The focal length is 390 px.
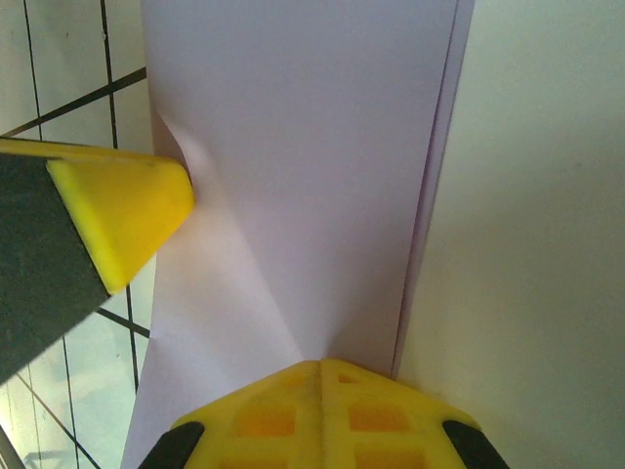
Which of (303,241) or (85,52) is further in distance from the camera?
(85,52)

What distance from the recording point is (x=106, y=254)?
0.306 ft

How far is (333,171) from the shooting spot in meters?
0.087

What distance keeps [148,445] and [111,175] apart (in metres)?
0.132

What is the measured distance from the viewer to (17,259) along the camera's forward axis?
8.4 cm

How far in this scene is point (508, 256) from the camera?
0.065m

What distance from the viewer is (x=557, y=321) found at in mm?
61

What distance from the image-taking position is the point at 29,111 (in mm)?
231

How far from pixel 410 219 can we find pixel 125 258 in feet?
0.231

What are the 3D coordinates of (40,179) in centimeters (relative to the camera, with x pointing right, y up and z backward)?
(-5.9, 1.3, -8.3)

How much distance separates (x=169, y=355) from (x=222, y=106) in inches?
3.77

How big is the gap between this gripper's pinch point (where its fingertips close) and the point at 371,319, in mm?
21

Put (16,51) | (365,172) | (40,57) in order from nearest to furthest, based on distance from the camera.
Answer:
(365,172), (40,57), (16,51)

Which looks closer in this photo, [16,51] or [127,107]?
[127,107]

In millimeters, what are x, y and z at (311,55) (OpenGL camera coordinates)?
(0, 42, -87)

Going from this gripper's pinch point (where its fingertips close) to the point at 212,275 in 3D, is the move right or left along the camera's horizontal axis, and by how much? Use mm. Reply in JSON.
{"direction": "left", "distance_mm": 34}

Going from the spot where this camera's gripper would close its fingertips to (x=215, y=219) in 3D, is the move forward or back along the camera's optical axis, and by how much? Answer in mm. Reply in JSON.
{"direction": "forward", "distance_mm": 25}

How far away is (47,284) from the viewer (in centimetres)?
8.9

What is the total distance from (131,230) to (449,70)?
8.2cm

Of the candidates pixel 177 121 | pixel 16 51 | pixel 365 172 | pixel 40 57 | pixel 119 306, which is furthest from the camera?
pixel 16 51

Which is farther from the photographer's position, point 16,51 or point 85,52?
point 16,51

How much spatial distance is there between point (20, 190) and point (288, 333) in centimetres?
7.0

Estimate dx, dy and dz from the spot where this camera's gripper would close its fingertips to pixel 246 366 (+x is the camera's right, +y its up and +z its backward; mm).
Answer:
(-22, -4, -24)

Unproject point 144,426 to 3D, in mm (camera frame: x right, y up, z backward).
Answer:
(-75, -84, -171)

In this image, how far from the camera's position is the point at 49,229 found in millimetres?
87

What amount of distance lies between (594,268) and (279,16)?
8.4 cm

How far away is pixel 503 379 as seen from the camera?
68 mm
